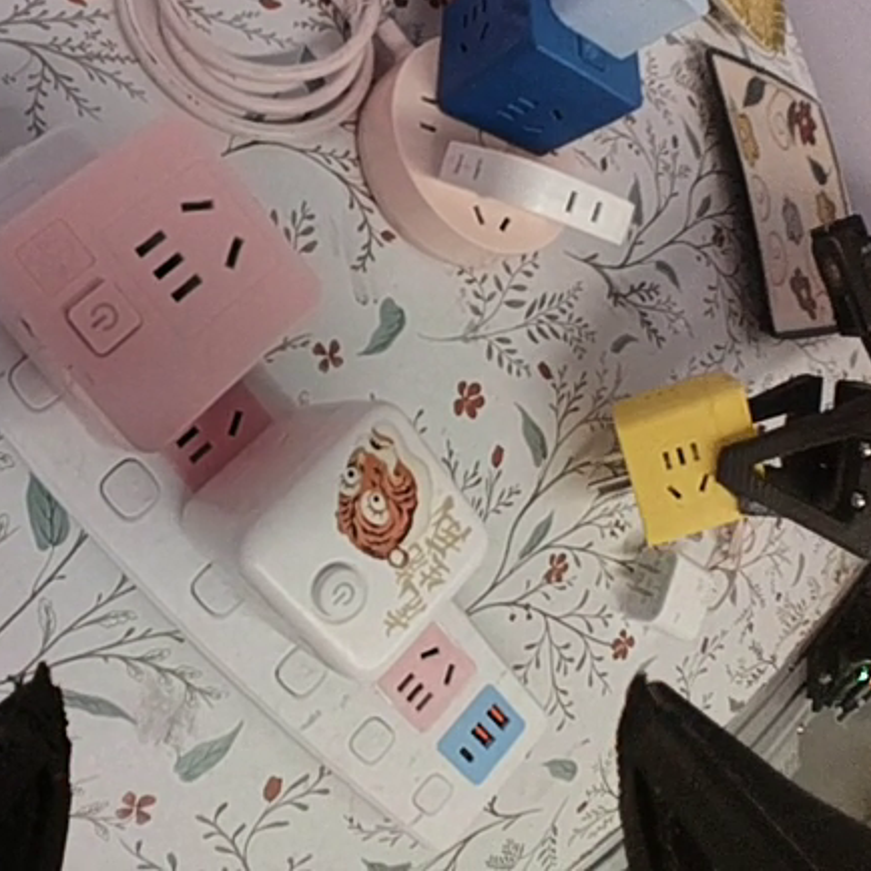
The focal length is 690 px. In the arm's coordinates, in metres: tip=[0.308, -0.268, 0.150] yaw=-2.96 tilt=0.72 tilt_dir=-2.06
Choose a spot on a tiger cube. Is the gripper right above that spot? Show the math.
Tiger cube: pixel (340, 518)
Where the gripper would land: (162, 586)
Offset right in the image ≈ 0.029 m
Offset up in the image ≈ 0.025 m
Image right, in the arm's axes = (cos(yaw), sin(yaw)) = (cos(-2.96), sin(-2.96)) = (-0.984, -0.181)
Image up, in the arm's axes = (-sin(yaw), cos(yaw)) = (0.181, -0.984)
Move = offset right * image right + offset up * image up = 0.029 * (-0.984, -0.181) + 0.025 * (0.181, -0.984) = (-0.024, -0.030) m
Goal = tip + move = (0.308, -0.268) + (-0.024, -0.030) = (0.284, -0.298) m
Distance to move = sqrt((-0.024)^2 + (-0.030)^2) = 0.038 m
Lined up (within 0.02 m)? 0.038 >= 0.02, so no
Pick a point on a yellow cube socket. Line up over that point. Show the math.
Yellow cube socket: pixel (675, 430)
Where the gripper would land: (162, 586)
Offset right in the image ≈ 0.204 m
Offset up in the image ≈ 0.047 m
Image right, in the arm's axes = (cos(yaw), sin(yaw)) = (cos(-2.96), sin(-2.96)) = (-0.984, -0.181)
Image up, in the arm's axes = (-sin(yaw), cos(yaw)) = (0.181, -0.984)
Move = offset right * image right + offset up * image up = 0.204 * (-0.984, -0.181) + 0.047 * (0.181, -0.984) = (-0.192, -0.083) m
Goal = tip + move = (0.308, -0.268) + (-0.192, -0.083) = (0.116, -0.351) m
Distance to move = sqrt((-0.192)^2 + (-0.083)^2) = 0.209 m
Lined up to begin with (within 0.02 m)? 0.209 >= 0.02, so no
